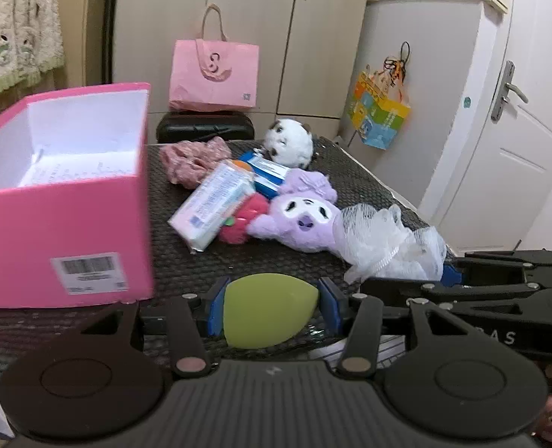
Ranking the spot at pixel (206,219) and the spot at pixel (361,0) by distance from the camera, which comes out farther?
the spot at pixel (361,0)
Can you estimate how far the spot at pixel (361,0) is from the spot at pixel (366,214)?
50.3 in
the spot at pixel (474,77) vs the spot at pixel (207,51), which is further away
the spot at pixel (207,51)
Which would the camera see as farther away: the spot at pixel (366,214) or the spot at pixel (484,126)?
the spot at pixel (484,126)
Check: the spot at pixel (247,308) nearer than 8.2 in to camera? Return a boolean.
true
